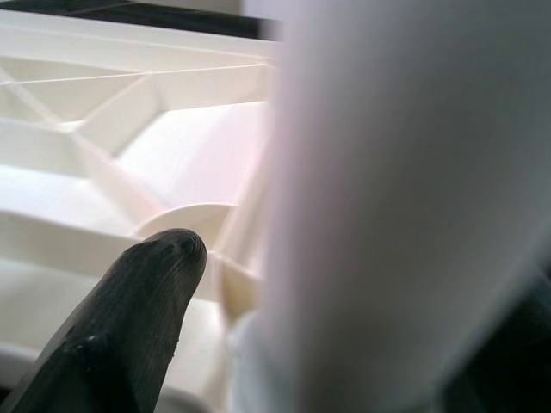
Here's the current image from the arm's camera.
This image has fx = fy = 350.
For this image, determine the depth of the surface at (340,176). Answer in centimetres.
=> 6.3 cm
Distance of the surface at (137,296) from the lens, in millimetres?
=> 63 mm
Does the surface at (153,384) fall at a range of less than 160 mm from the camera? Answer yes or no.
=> yes
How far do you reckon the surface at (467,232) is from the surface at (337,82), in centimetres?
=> 3.4 cm
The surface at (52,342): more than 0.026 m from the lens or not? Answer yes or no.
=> yes
